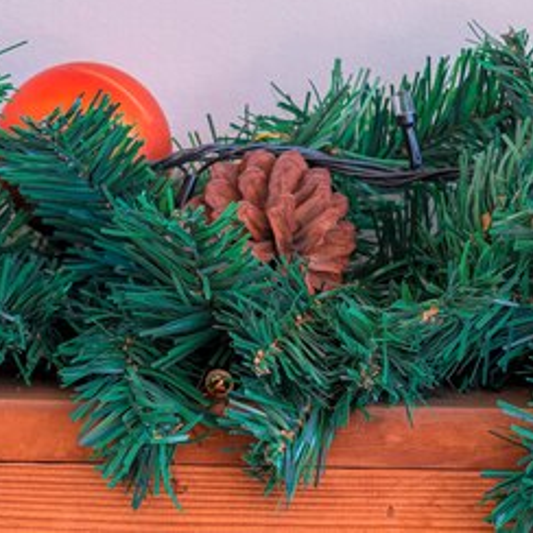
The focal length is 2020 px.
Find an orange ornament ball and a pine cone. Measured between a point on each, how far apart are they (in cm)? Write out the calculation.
Orange ornament ball: at (86, 92), depth ≈ 67.2 cm
Pine cone: at (287, 212), depth ≈ 64.1 cm
Gap in the image plane ≈ 8.1 cm
Depth gap = 67.2 − 64.1 = 3.1 cm
Straight-line distance = √(gap in the image plane² + depth gap²) = √(8.1² + 3.1²) = 8.7 cm
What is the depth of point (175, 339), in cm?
62.0
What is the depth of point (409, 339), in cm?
60.6
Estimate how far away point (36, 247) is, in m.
0.67
